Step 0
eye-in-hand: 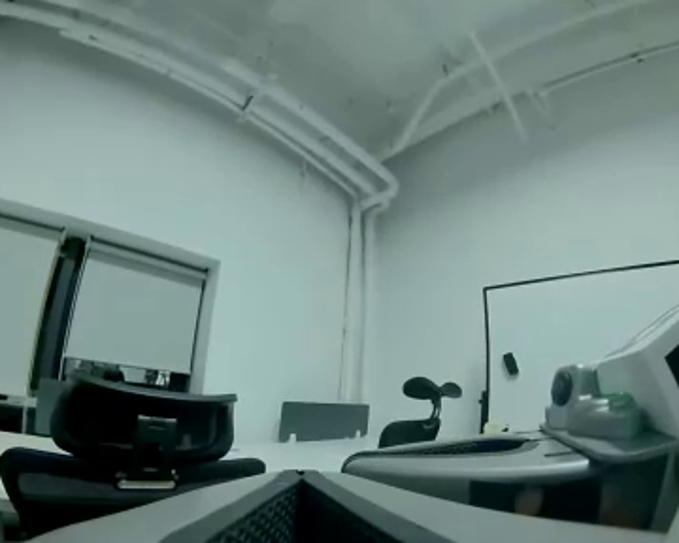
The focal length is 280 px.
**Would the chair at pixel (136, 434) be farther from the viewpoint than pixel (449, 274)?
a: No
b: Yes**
a

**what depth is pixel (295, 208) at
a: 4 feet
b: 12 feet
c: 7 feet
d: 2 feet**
c

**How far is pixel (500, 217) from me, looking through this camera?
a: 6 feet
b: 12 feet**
a

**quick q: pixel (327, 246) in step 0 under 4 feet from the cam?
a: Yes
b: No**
b

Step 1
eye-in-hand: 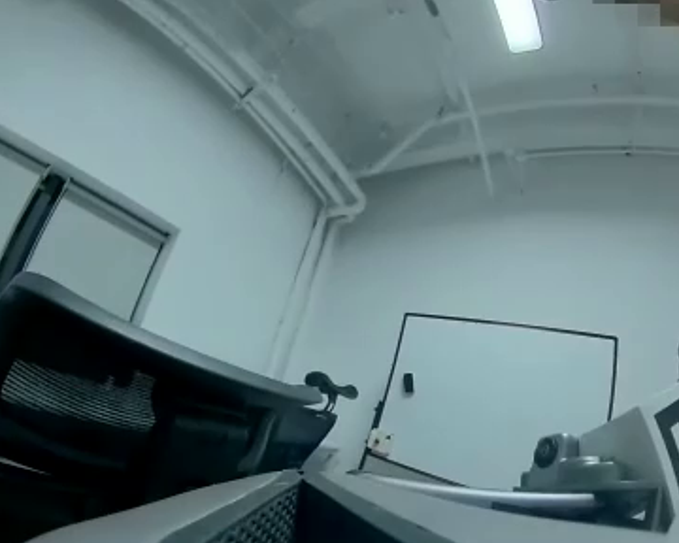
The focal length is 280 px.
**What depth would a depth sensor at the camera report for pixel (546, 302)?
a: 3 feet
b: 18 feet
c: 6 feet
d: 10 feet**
c

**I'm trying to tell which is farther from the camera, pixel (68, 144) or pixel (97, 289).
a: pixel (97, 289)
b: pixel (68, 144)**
a

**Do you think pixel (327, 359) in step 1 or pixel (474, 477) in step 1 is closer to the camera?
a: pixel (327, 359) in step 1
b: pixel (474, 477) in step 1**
b

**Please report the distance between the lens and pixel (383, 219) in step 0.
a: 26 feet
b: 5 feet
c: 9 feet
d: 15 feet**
c

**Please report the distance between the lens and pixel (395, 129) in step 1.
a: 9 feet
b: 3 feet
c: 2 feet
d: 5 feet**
a

